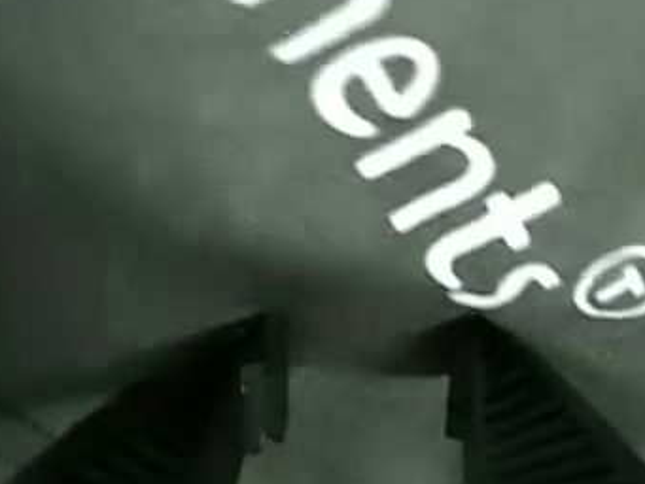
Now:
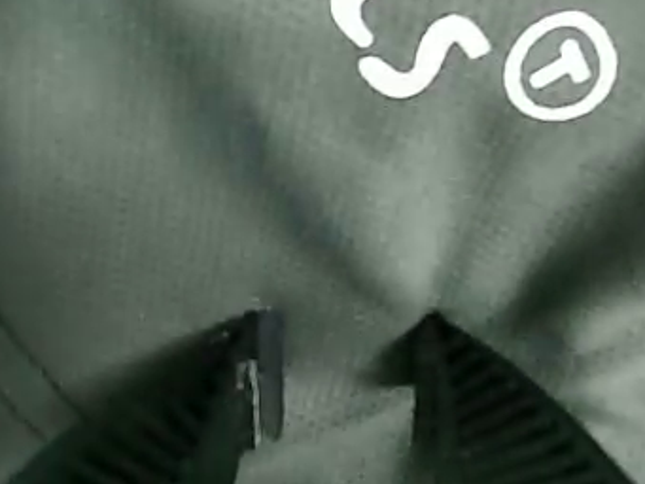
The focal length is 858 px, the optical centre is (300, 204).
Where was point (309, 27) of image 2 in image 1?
[389, 251]
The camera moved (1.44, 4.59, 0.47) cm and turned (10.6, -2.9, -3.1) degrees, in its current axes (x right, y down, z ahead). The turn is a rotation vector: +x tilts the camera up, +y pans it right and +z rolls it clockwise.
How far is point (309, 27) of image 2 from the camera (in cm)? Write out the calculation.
In image 1: (389, 251)
Lens distortion: small
With the camera's turn undone = (389, 251) rotated by (-10.6, 2.9, 3.1) degrees = (429, 421)
Shift in y = 421 - 27 = 394 px
Pixels from centre = 421 - 204 = 217 px
Depth = (focal length * move down - pixels from centre * move ahead) / shift = (858 * 4.59 - 217 * 0.47) / 394 = (3938.22 - 101.99) / 394 = 3836.23 / 394 = 9.7 cm
